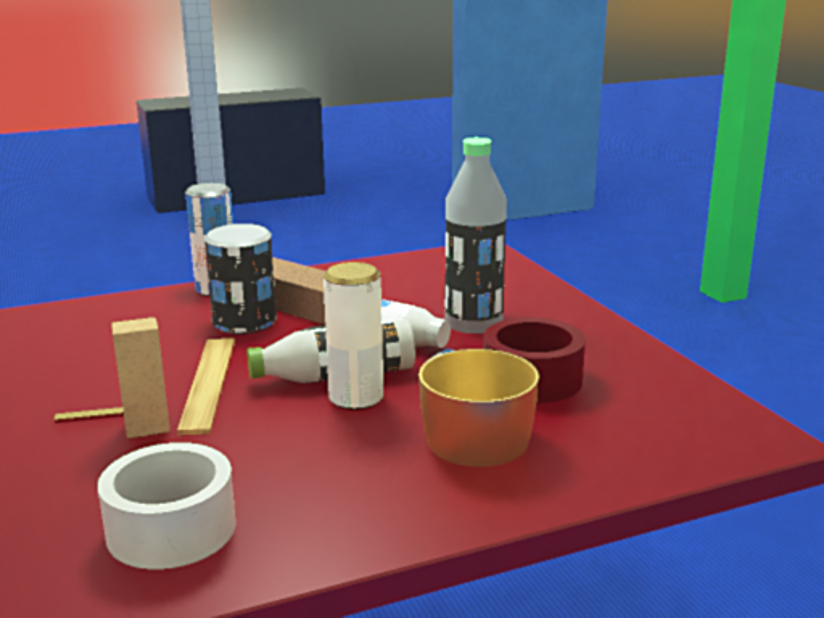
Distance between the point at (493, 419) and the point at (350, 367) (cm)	16.4
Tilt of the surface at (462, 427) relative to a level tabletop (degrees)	86
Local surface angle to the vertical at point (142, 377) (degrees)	0
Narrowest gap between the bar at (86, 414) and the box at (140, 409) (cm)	1.5
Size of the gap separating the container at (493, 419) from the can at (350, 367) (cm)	6.1
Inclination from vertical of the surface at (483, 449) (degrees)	8
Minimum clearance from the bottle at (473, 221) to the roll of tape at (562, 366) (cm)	7.6
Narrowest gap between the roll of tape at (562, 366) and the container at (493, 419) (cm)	3.4
